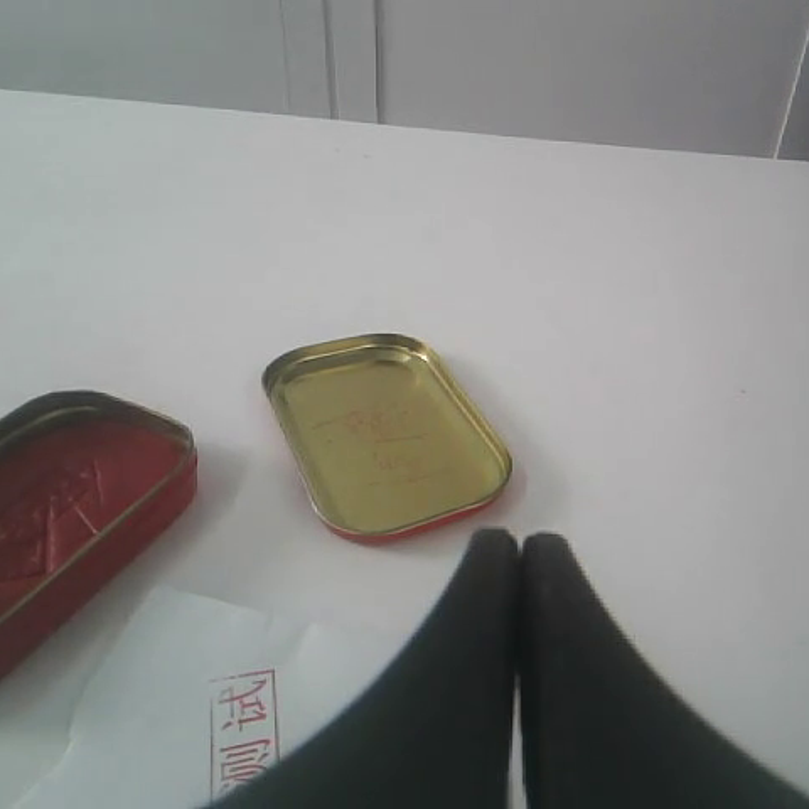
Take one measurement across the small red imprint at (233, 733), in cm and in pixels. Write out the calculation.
Actual span ≈ 2.2 cm
Edges: (209, 733), (277, 733)
Apparent span = 277 - 209 = 68 px
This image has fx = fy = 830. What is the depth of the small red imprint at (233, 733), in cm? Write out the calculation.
Depth = focal length × actual span / apparent span = 830 × 2.2 / 68 = 26.9 cm
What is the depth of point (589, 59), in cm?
77.7
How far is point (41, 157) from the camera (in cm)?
63.8
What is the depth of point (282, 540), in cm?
34.6
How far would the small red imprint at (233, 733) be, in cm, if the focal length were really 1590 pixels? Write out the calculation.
Depth = focal length × actual span / apparent span = 1590 × 2.2 / 68 = 51.4 cm
